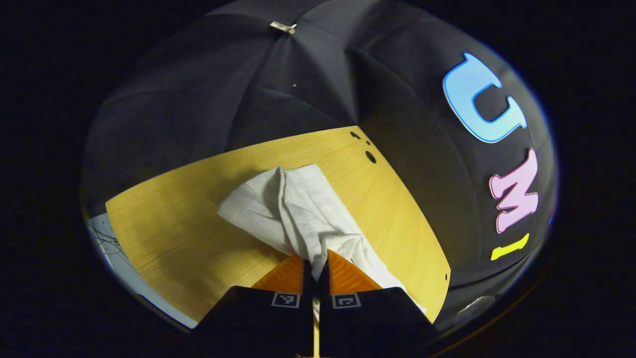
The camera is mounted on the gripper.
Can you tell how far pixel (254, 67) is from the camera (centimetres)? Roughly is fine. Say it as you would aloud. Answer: Thirty-four centimetres
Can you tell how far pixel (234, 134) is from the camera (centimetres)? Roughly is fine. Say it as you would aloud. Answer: Fifty-one centimetres
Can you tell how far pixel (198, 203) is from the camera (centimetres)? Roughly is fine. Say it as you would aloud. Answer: Fourteen centimetres
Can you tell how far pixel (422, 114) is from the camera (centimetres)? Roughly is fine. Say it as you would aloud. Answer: Thirty-nine centimetres
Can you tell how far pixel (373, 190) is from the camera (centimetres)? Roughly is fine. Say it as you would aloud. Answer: Forty centimetres
